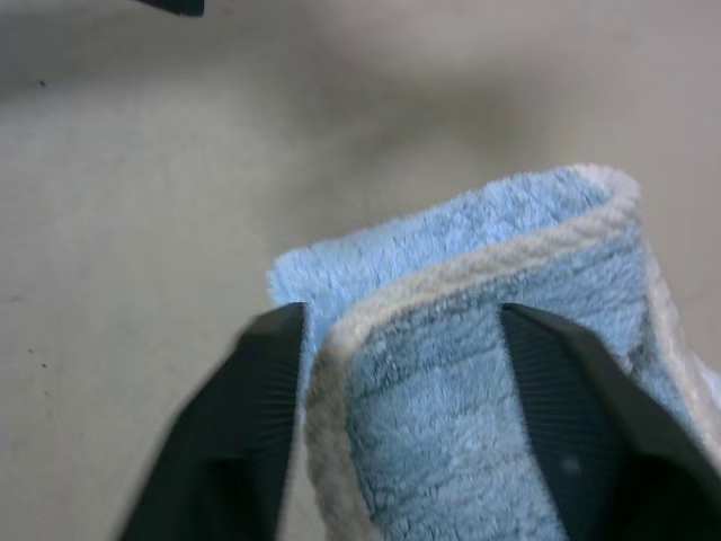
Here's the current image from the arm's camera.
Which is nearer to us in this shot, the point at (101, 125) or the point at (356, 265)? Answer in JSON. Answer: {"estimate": "point at (356, 265)"}
